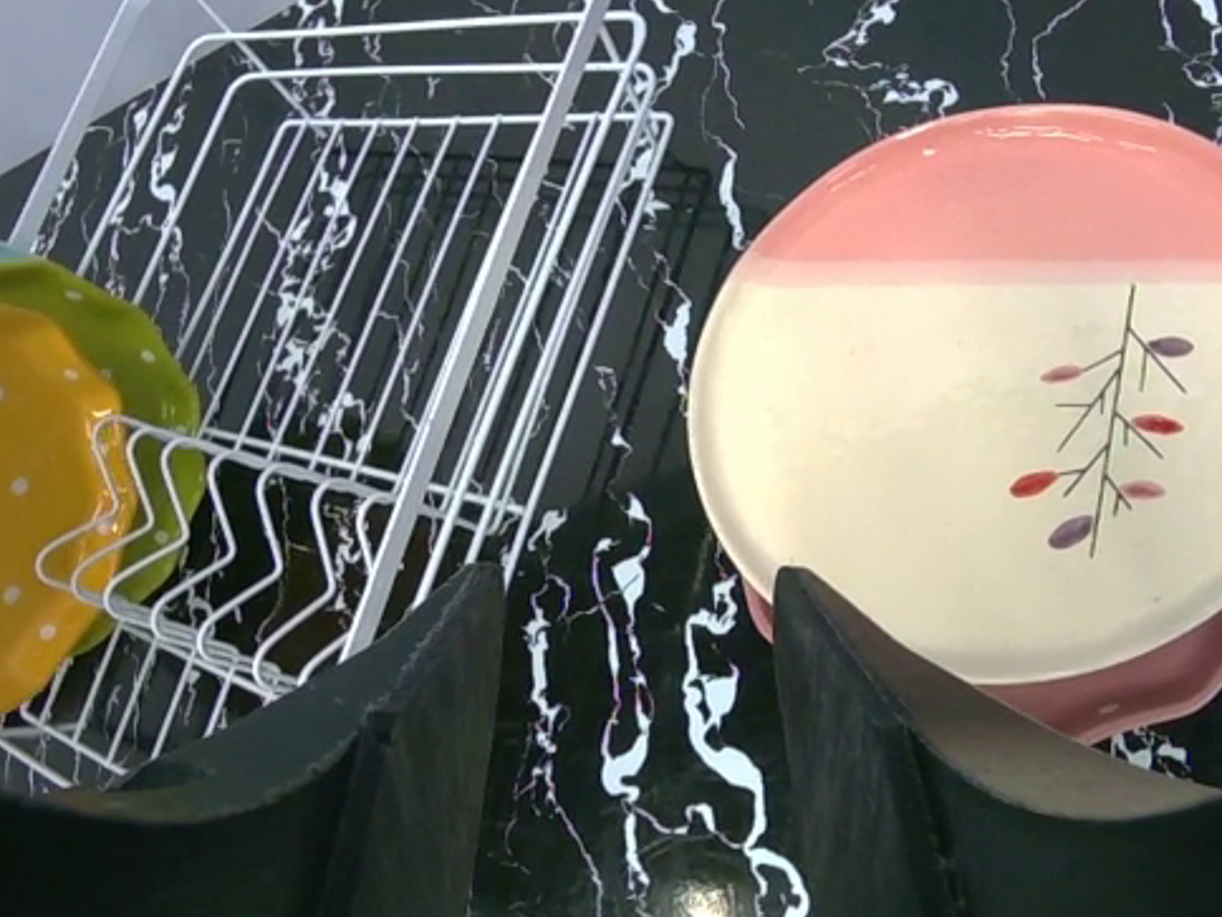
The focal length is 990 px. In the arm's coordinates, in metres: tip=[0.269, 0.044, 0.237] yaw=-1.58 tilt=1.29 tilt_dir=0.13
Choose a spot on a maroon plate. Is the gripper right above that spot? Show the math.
Maroon plate: at (1205, 658)
Spot straight below the gripper: (935, 738)
Gap right in the picture ≈ 0.085 m
Gap up in the picture ≈ 0.015 m
Picture right, in the arm's axes = (cos(yaw), sin(yaw)) = (cos(-1.58), sin(-1.58)) = (-0.009, -1.000)
Picture up, in the arm's axes = (-sin(yaw), cos(yaw)) = (1.000, -0.009)
Move = gap right · picture right + gap up · picture up = 0.085 · (-0.009, -1.000) + 0.015 · (1.000, -0.009) = (0.014, -0.085) m
New position = tip + move = (0.269, 0.044) + (0.014, -0.085) = (0.283, -0.041) m
Length of the move = √(0.014² + (-0.085)²) = 0.086 m
Lined up (within 0.02 m)? 0.086 ≥ 0.02, so no
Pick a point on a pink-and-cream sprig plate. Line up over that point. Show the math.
Pink-and-cream sprig plate: at (1016, 400)
Spot straight below the gripper: (935, 738)
Gap right in the picture ≈ 0.046 m
Gap up in the picture ≈ 0.101 m
Picture right, in the arm's axes = (cos(yaw), sin(yaw)) = (cos(-1.58), sin(-1.58)) = (-0.009, -1.000)
Picture up, in the arm's axes = (-sin(yaw), cos(yaw)) = (1.000, -0.009)
Move = gap right · picture right + gap up · picture up = 0.046 · (-0.009, -1.000) + 0.101 · (1.000, -0.009) = (0.101, -0.047) m
New position = tip + move = (0.269, 0.044) + (0.101, -0.047) = (0.370, -0.003) m
Length of the move = √(0.101² + (-0.047)²) = 0.111 m
Lined up before moving (within 0.02 m)? 0.111 ≥ 0.02, so no
